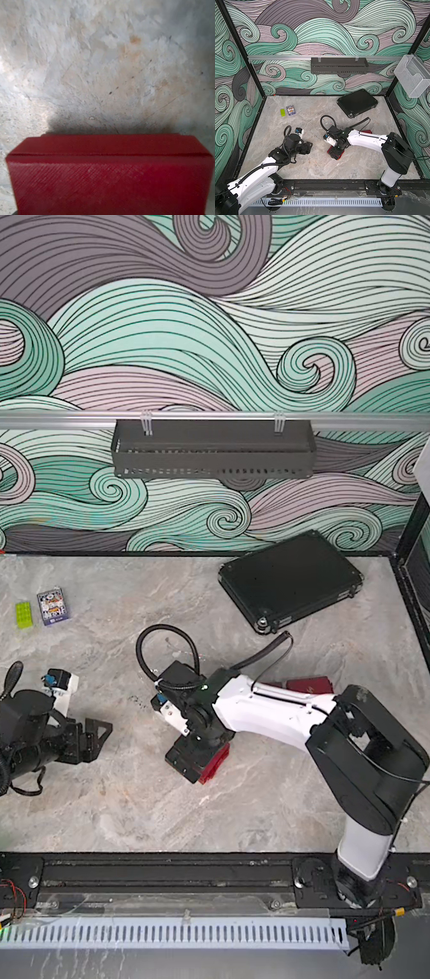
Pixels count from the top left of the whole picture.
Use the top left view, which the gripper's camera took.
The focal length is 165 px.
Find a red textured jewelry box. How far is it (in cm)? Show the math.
Location: (108, 188)
Edges: (16, 204), (205, 204)
Size in the image = 205 − 16 = 189 px
Real size ≈ 8.4 cm
Depth = focal length × real size ÷ size in the image = 165 × 8.4 ÷ 189 = 7.3 cm
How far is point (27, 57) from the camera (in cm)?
8.7
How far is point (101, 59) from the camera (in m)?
0.086
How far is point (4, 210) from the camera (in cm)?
11.9
